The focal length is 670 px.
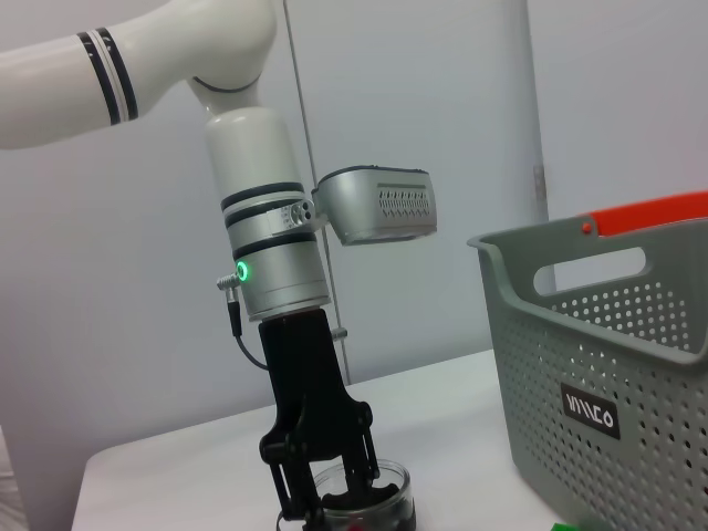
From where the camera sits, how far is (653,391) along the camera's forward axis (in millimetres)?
355

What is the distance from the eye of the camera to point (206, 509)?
589mm

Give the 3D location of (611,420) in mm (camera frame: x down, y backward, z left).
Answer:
(90, -398, -147)

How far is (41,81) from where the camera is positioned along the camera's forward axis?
1.369 ft

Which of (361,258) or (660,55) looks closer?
(660,55)

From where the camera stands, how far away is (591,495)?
0.437m

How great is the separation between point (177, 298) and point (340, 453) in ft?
1.333

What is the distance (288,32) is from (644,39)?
38.8 cm

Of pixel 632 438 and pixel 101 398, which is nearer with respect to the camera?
pixel 632 438

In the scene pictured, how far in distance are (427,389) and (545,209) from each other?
29.3cm

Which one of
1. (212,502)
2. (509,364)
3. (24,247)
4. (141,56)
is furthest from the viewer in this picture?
(24,247)

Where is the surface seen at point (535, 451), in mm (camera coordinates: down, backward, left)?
(137, -506, -131)

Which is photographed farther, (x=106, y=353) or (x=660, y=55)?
(x=106, y=353)

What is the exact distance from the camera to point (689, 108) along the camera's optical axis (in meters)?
0.635

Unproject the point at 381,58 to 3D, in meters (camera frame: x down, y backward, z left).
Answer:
(-0.258, -0.822, -0.025)

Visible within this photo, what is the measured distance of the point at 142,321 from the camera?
2.594 feet

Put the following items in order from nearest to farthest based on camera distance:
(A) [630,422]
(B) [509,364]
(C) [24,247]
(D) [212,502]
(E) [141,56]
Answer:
(A) [630,422]
(E) [141,56]
(B) [509,364]
(D) [212,502]
(C) [24,247]

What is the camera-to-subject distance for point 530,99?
87.2 cm

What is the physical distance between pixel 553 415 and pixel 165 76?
35.0 cm

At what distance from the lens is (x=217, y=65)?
46.5 centimetres

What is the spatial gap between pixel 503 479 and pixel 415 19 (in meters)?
0.550

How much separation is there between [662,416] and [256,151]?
11.78 inches

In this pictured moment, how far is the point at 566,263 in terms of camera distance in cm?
89.1
